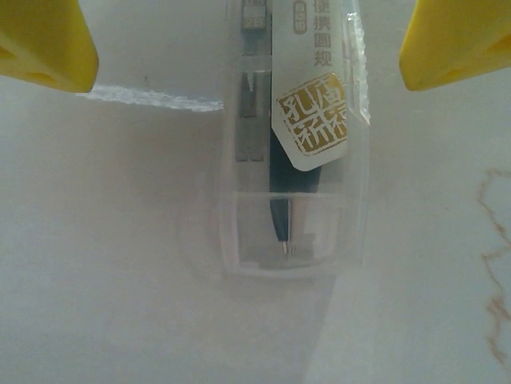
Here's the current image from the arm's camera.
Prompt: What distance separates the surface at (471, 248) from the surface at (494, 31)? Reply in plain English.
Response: They're about 6.8 cm apart.

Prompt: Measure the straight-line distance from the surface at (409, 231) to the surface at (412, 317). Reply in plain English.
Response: My estimate is 2.7 cm.

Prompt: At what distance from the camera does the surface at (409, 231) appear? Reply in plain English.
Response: Roughly 10.4 cm.

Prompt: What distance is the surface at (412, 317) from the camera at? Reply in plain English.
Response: It's roughly 9.8 cm from the lens.

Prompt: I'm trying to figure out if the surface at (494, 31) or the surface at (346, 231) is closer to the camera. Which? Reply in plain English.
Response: The surface at (494, 31).

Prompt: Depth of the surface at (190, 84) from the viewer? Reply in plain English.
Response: Its depth is about 12.0 cm.

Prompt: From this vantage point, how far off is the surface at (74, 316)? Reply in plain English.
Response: The depth is 10.2 cm.

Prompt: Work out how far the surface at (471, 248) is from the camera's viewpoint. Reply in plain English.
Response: Close to 10.2 cm.

